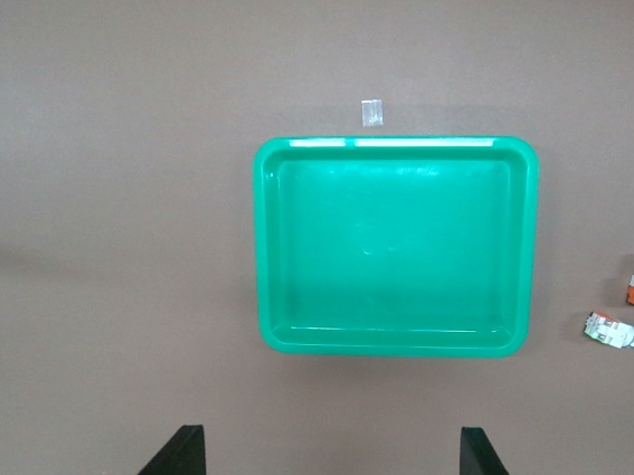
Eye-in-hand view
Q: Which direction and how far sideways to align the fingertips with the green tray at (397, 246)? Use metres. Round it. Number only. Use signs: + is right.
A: 0.05
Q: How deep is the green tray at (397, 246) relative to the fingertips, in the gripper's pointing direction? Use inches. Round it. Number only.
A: 15
